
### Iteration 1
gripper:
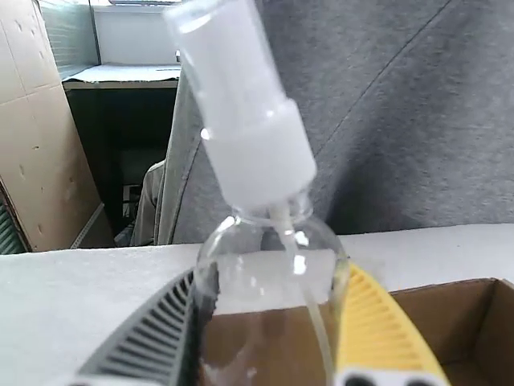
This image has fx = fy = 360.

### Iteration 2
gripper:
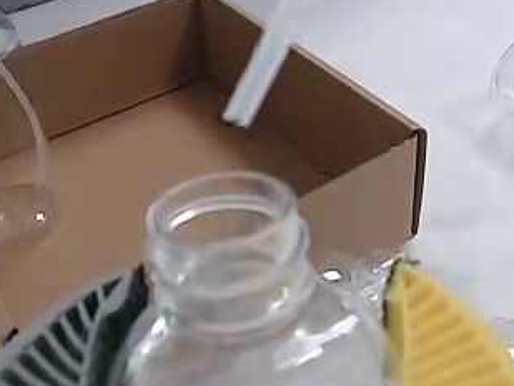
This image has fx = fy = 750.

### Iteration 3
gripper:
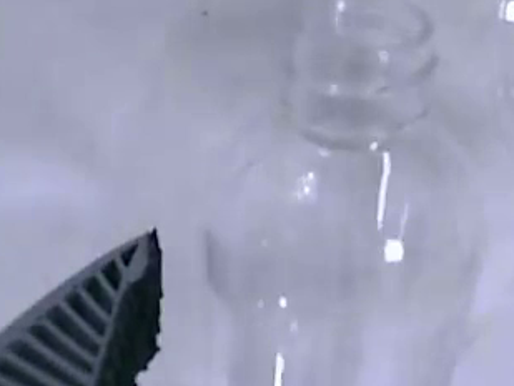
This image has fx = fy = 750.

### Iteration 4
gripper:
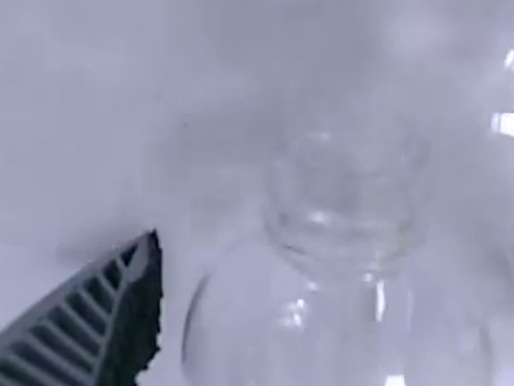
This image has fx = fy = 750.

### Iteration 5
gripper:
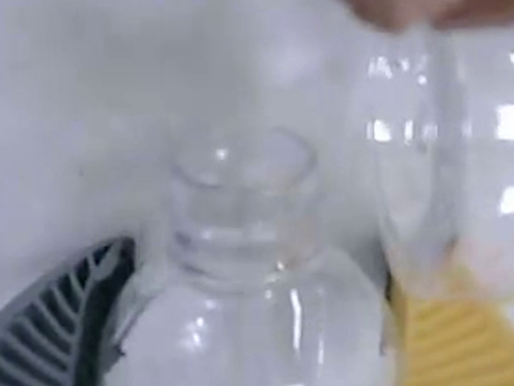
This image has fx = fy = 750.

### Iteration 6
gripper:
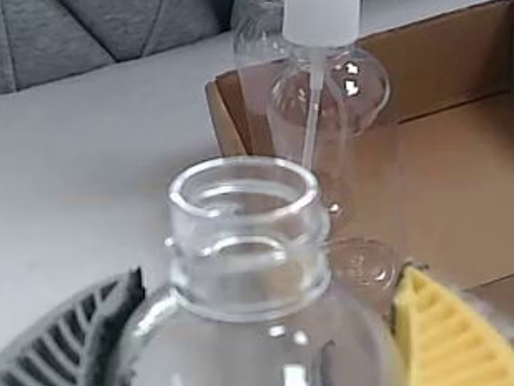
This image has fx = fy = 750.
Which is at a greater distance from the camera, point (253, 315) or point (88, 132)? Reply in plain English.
Point (88, 132) is farther.
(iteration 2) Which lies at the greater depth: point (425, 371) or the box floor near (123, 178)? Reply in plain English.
Probably the box floor near (123, 178).
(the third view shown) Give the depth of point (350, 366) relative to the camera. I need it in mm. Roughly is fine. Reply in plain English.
The camera is 161 millimetres from point (350, 366).
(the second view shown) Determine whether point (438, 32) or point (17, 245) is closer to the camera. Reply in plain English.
It's point (17, 245).
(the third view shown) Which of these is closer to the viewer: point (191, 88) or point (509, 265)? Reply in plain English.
Looks like point (191, 88).
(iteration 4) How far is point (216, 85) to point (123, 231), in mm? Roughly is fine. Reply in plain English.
I get 31 millimetres.
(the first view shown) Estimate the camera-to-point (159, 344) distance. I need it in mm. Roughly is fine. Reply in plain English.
The depth is 84 millimetres.
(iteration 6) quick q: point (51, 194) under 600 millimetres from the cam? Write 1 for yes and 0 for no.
1
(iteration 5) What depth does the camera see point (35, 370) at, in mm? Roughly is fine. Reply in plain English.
Roughly 97 millimetres.
